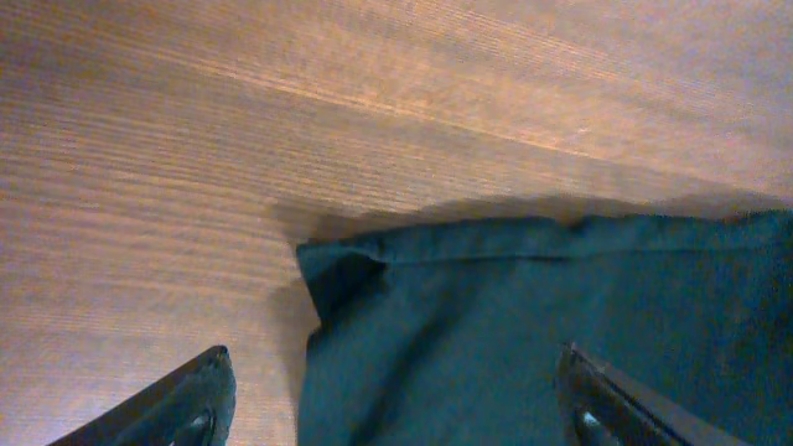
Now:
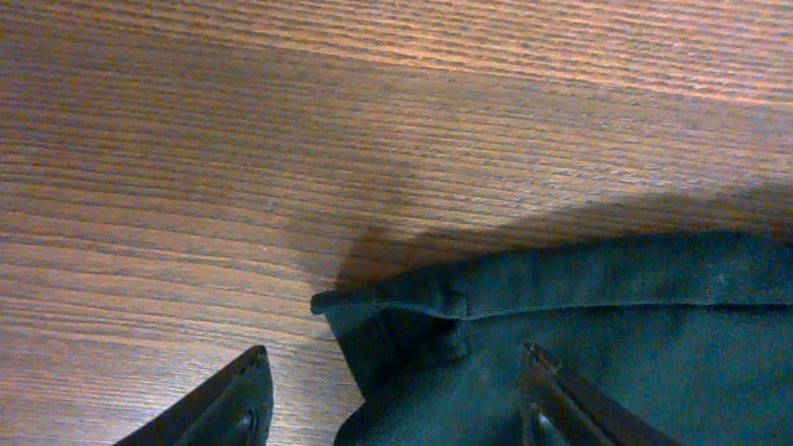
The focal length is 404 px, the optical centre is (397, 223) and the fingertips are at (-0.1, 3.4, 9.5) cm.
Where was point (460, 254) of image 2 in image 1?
[387, 226]
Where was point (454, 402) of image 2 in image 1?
[384, 319]
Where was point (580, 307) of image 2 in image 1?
[459, 258]
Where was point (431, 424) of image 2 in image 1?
[368, 335]
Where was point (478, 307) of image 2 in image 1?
[401, 256]
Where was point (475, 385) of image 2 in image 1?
[397, 309]
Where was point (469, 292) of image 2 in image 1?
[395, 246]
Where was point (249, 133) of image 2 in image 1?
[253, 141]
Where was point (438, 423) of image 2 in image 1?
[373, 334]
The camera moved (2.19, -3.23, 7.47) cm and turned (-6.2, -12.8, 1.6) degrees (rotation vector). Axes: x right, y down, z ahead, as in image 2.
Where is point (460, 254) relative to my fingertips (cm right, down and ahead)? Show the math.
Match in image 1: (387, 226)
Lens distortion: small
Without the rotation = (387, 226) rotated by (6.2, 12.8, -1.6) degrees = (478, 181)
Disparity in y = 181 − 254 = -73 px
Pixels from centre = 181 − 223 = -42 px
Depth = (focal length × move down − pixels from centre × move ahead) / disparity = (404 × (-3.23) − (-42) × 7.47) / (-73) = (-1304.92 − (-313.74)) / (-73) = -991.18 / (-73) = 13.6 cm
Right of the camera = (x − centre x) × depth / focal length = (460 − 397) × 13.6 / 404 = 2.1 cm
Down from the camera = (y − centre y) × depth / focal length = (254 − 223) × 13.6 / 404 = 1.0 cm
Offset = (right, down, depth) − fingertips = (2.1, 1.0, 13.6) − (-0.1, 3.4, 9.5) = (2.2, -2.4, 4.1) cm
Between the fingers? no
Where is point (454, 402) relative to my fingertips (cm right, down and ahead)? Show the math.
Match in image 1: (384, 319)
Lens distortion: small
Without the rotation = (384, 319) rotated by (6.2, 12.8, -1.6) degrees = (477, 274)
Disparity in y = 274 − 402 = -128 px
Pixels from centre = 274 − 223 = 51 px
Depth = (focal length × move down − pixels from centre × move ahead) / disparity = (404 × (-3.23) − 51 × 7.47) / (-128) = (-1304.92 − 380.97) / (-128) = -1685.89 / (-128) = 13.2 cm
Right of the camera = (x − centre x) × depth / focal length = (454 − 397) × 13.2 / 404 = 1.9 cm
Down from the camera = (y − centre y) × depth / focal length = (402 − 223) × 13.2 / 404 = 5.8 cm
Offset = (right, down, depth) − fingertips = (1.9, 5.8, 13.2) − (-0.1, 3.4, 9.5) = (2.0, 2.4, 3.7) cm
Between the fingers? no
